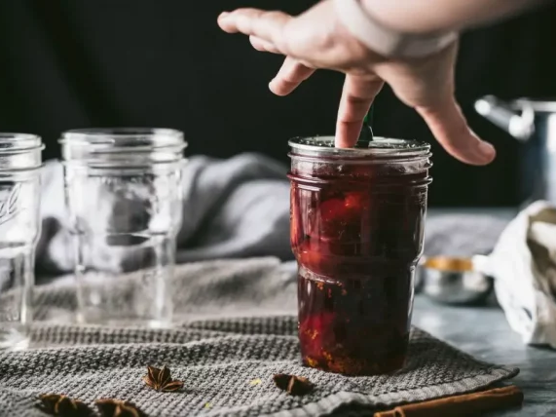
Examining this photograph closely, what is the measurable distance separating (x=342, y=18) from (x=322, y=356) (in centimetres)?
32

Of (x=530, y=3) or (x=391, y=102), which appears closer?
(x=530, y=3)

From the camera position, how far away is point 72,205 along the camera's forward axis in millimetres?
932

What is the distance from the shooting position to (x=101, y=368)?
0.74 metres

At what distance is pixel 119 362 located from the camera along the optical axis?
2.45 ft

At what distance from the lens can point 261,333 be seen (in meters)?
0.86

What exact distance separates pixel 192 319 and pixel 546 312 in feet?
1.19

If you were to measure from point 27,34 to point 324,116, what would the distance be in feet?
1.71

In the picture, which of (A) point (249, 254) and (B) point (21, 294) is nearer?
(B) point (21, 294)

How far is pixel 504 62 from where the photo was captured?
5.21ft

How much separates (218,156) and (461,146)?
953mm

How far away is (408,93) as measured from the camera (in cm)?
57

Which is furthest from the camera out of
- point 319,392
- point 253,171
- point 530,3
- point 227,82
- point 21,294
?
point 227,82

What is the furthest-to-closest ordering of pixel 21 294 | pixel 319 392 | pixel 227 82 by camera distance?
pixel 227 82
pixel 21 294
pixel 319 392

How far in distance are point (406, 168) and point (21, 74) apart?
2.90ft

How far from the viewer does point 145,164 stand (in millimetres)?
924

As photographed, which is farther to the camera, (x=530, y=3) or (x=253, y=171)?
(x=253, y=171)

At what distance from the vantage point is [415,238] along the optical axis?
2.36 feet

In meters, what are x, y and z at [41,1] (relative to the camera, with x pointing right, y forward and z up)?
(-0.39, 1.41, 0.34)

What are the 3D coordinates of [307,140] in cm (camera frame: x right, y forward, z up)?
(3, 74, 6)

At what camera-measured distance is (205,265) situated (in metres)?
1.06

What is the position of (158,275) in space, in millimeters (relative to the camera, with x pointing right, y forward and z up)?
(-135, 970, -75)

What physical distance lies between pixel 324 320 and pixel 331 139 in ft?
0.52
